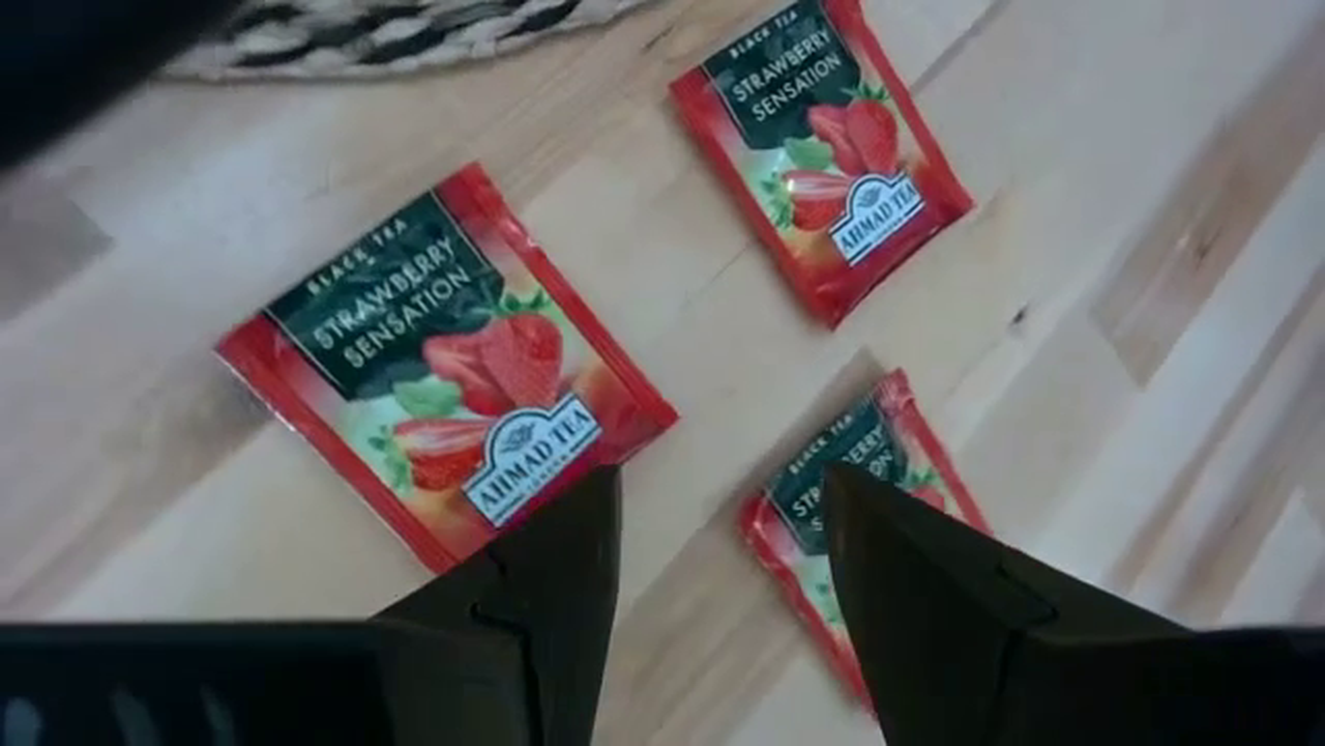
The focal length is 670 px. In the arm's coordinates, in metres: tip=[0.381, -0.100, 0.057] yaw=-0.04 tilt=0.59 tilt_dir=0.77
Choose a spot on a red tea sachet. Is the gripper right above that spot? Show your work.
Red tea sachet: at (880, 438)
Spot straight below the gripper: (608, 473)
Offset right in the image ≈ 0.077 m
Offset up in the image ≈ 0.008 m
Image right, in the arm's axes = (cos(yaw), sin(yaw)) = (cos(-0.04), sin(-0.04)) = (0.999, -0.040)
Image up, in the arm's axes = (-sin(yaw), cos(yaw)) = (0.040, 0.999)
Move = offset right × image right + offset up × image up = 0.077 × (0.999, -0.040) + 0.008 × (0.040, 0.999) = (0.077, 0.005) m
New position = tip + move = (0.381, -0.100) + (0.077, 0.005) = (0.458, -0.095) m
Distance to move = √(0.077² + 0.005²) = 0.077 m
Lined up (within 0.02 m)? 0.077 ≥ 0.02, so no
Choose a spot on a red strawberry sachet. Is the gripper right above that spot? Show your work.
Red strawberry sachet: at (435, 359)
Spot straight below the gripper: (608, 473)
Offset right in the image ≈ -0.041 m
Offset up in the image ≈ 0.025 m
Image right, in the arm's axes = (cos(yaw), sin(yaw)) = (cos(-0.04), sin(-0.04)) = (0.999, -0.040)
Image up, in the arm's axes = (-sin(yaw), cos(yaw)) = (0.040, 0.999)
Move = offset right × image right + offset up × image up = -0.041 × (0.999, -0.040) + 0.025 × (0.040, 0.999) = (-0.040, 0.027) m
New position = tip + move = (0.381, -0.100) + (-0.040, 0.027) = (0.341, -0.073) m
Distance to move = √((-0.040)² + 0.027²) = 0.048 m
Lined up (within 0.02 m)? 0.048 ≥ 0.02, so no
